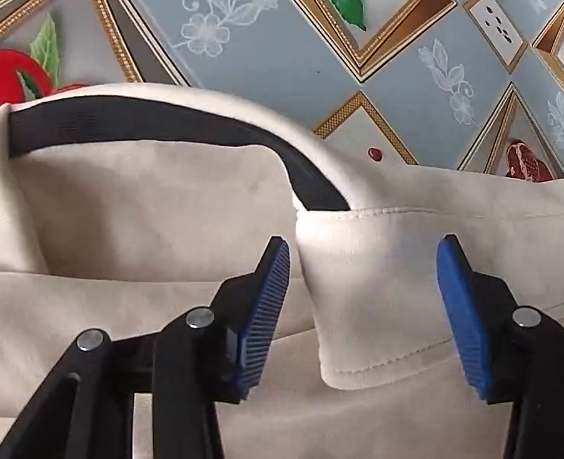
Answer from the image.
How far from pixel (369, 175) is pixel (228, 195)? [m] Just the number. 0.053
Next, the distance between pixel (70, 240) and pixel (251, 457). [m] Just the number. 0.097
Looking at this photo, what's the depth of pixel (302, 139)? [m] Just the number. 0.119
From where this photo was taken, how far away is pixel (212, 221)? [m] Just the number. 0.140
